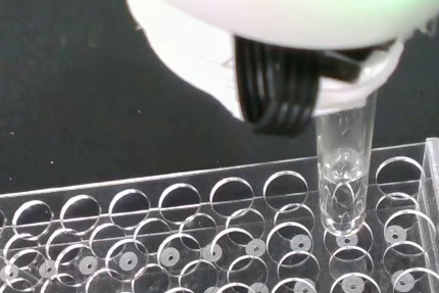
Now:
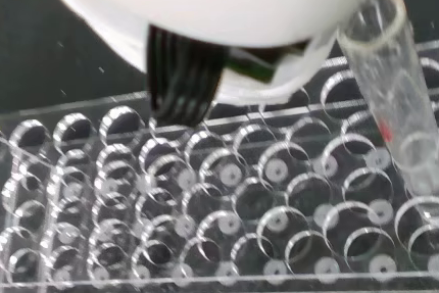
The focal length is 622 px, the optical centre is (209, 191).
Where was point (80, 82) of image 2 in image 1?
[27, 167]
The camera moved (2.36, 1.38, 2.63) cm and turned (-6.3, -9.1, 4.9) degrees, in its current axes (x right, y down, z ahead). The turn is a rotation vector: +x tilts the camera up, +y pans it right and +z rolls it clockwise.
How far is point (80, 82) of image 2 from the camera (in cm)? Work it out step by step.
Match in image 1: (27, 167)
Lens distortion: small
With the camera's turn undone = (27, 167) rotated by (6.3, 9.1, -4.9) degrees = (125, 111)
Parallax in x = 125 - 80 = 45 px
Pixels from centre = 125 - 209 = -84 px
Depth = (focal length · move right - pixels from centre · move ahead) / parallax = (622 · 2.36 - (-84) · 2.63) / 45 = (1467.92 - (-220.92)) / 45 = 1688.84 / 45 = 37.5 cm
